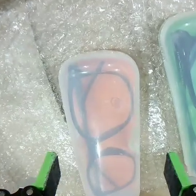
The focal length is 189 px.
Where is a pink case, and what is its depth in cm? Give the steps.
Pixel: (102, 131)
Endpoints: (69, 130), (139, 128)
Size in pixels = √((139 − 69)² + (130 − 128)²) = 70 px
Actual size ≈ 6.6 cm
Depth = focal length × actual size ÷ size in pixels = 189 × 6.6 ÷ 70 = 17.8 cm
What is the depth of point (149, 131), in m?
0.181
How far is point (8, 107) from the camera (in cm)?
17.4
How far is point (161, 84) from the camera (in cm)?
15.9
